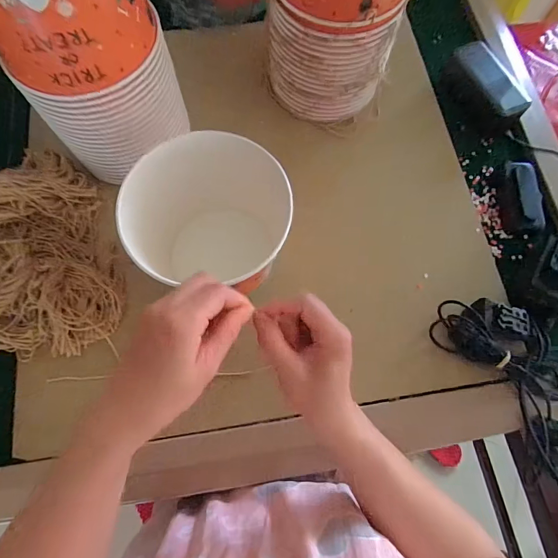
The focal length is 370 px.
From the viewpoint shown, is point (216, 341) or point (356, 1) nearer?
point (216, 341)

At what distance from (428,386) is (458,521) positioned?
14.1 cm

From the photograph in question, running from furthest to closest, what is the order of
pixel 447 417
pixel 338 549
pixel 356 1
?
pixel 447 417, pixel 356 1, pixel 338 549

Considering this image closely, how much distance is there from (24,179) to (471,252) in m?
0.563

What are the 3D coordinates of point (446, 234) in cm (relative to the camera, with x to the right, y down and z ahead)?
(22.6, -6.0, 49.9)

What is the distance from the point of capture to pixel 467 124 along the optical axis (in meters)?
0.553

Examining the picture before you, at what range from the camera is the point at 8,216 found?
40.6cm

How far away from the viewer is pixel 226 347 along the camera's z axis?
263 millimetres

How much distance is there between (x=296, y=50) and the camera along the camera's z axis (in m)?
0.447

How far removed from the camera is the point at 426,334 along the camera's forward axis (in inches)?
17.59

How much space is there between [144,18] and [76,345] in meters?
0.350

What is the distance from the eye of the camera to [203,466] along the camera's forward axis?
418 millimetres

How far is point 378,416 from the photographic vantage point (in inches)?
28.57

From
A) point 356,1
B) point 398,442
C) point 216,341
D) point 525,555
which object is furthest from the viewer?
point 525,555

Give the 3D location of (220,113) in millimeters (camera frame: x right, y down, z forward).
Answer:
(-109, -308, 690)

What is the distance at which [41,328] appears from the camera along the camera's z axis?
0.419 metres

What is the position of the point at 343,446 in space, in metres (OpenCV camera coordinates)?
(0.053, 0.137, 0.302)

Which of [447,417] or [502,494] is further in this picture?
[502,494]

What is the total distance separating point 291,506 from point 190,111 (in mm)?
644

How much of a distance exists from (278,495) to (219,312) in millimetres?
234

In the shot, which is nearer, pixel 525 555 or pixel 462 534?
pixel 462 534

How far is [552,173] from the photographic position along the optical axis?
1.616 ft

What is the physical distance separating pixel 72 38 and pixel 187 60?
35.9 cm
